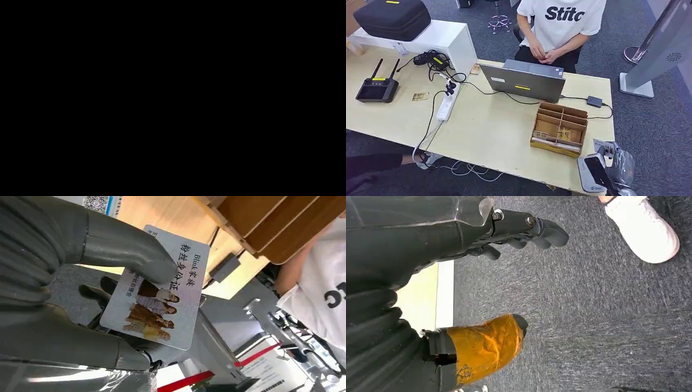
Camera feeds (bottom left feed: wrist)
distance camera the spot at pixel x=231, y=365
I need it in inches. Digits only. 53.6
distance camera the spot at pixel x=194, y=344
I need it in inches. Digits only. 56.3
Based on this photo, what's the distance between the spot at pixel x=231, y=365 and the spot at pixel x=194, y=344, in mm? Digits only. 322
